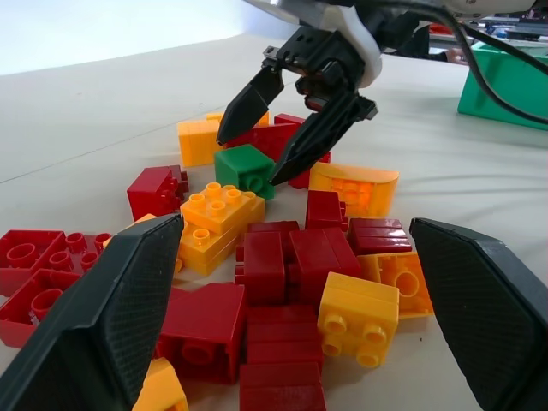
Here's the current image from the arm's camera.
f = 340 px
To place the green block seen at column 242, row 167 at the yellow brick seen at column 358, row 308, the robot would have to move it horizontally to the right in the image.
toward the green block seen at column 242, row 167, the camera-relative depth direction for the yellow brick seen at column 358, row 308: farther
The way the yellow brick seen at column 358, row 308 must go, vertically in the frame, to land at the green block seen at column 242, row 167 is up.
